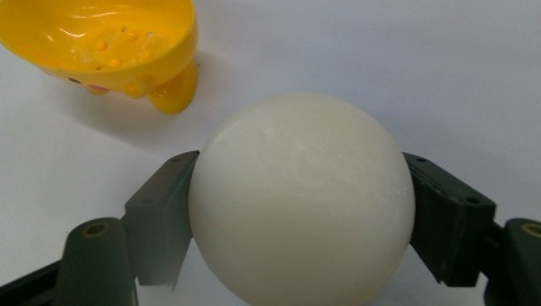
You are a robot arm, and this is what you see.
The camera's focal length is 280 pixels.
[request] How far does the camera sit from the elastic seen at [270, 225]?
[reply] not in this picture
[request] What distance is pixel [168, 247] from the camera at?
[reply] 6.5 cm
